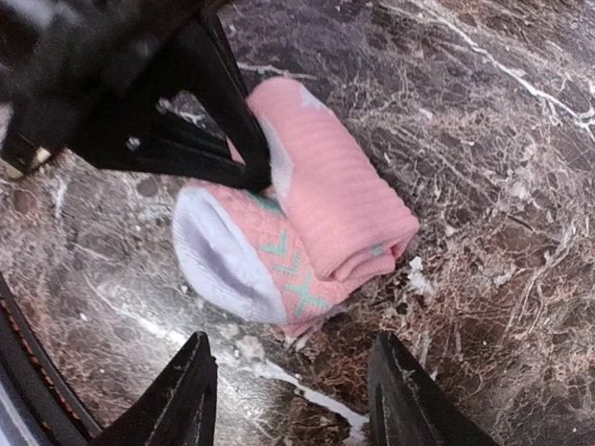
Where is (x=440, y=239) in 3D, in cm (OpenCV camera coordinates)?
(7.1, 0.8, 15.2)

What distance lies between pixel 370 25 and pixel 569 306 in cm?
22.0

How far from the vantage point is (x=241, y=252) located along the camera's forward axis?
0.12 metres

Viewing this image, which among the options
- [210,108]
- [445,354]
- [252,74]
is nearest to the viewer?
[210,108]

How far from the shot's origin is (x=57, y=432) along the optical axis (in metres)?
0.14

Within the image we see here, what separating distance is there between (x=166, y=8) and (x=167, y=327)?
0.14 metres

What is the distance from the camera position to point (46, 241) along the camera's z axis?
0.590ft

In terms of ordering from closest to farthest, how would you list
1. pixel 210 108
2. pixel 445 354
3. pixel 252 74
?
1. pixel 210 108
2. pixel 445 354
3. pixel 252 74

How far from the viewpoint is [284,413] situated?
0.13 m

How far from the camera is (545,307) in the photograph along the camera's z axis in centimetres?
13.3

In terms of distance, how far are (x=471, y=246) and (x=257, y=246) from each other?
0.345 ft

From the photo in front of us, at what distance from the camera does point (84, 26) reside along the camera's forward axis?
5.8 centimetres

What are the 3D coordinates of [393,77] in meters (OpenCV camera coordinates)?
(0.060, -0.091, 0.185)

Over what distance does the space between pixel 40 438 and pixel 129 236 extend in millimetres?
152

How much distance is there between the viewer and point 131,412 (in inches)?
2.19

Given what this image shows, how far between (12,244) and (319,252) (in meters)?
0.23

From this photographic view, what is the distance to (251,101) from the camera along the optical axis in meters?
0.13

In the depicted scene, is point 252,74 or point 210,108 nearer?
point 210,108

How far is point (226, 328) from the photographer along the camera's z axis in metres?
0.15

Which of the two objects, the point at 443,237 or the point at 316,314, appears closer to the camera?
the point at 316,314

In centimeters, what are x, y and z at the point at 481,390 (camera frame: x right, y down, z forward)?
(8.8, 8.0, 12.6)

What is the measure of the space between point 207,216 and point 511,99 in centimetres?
19.7
